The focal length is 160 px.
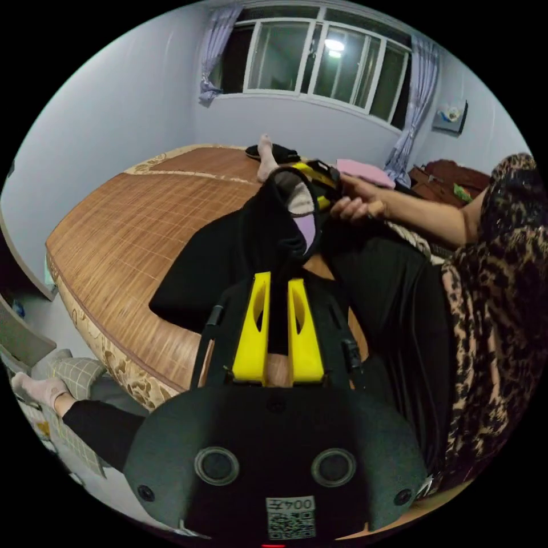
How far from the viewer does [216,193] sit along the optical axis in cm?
71.0

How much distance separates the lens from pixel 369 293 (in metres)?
0.399

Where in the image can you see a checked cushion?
(74, 371)

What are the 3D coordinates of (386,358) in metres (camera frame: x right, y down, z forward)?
(0.242, 0.172, 0.280)

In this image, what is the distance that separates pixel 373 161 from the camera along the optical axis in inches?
68.56

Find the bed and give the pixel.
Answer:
(120, 222)

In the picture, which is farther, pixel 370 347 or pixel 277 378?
pixel 370 347

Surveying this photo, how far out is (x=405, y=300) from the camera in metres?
0.299

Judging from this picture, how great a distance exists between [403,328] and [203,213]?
766mm

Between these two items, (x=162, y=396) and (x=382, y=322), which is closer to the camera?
(x=162, y=396)

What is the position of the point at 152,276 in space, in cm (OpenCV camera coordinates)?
(-37.7, -1.0, 40.2)

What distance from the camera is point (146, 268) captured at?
1.357 feet

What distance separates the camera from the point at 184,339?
32.2 centimetres

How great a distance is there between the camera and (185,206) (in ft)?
2.036

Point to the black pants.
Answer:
(217, 257)

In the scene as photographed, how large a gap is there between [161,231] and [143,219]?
173mm

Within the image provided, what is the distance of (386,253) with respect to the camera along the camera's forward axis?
0.387 meters

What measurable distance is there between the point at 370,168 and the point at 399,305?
3.044ft

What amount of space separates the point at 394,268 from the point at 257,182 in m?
0.831

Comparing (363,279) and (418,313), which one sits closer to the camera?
(418,313)
